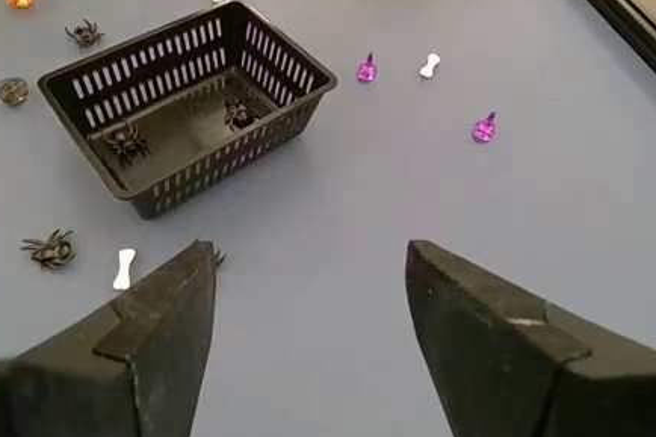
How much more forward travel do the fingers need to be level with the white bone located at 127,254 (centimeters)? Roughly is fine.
16
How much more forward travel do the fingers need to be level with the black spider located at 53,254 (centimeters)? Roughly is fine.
16
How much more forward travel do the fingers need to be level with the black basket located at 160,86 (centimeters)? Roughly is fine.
26
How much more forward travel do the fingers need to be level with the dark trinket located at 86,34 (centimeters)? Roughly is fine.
33
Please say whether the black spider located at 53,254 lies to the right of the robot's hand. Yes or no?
No.
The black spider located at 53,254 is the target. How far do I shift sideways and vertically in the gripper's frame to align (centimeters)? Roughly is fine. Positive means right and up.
-13, -8
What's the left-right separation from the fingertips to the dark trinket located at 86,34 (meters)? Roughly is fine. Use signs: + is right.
-0.16
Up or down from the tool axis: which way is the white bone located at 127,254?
down
